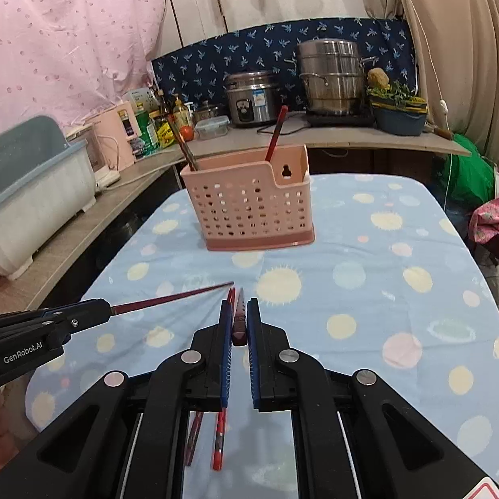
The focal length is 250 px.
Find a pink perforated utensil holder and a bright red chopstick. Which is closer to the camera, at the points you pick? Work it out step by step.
Pink perforated utensil holder: pixel (251, 202), depth ≈ 35.7 cm
Bright red chopstick: pixel (284, 108), depth ≈ 26.7 cm
Depths: 26.7 < 35.7
Closer to the camera: bright red chopstick
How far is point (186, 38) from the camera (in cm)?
106.1
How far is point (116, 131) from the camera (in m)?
0.751
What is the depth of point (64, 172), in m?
0.464
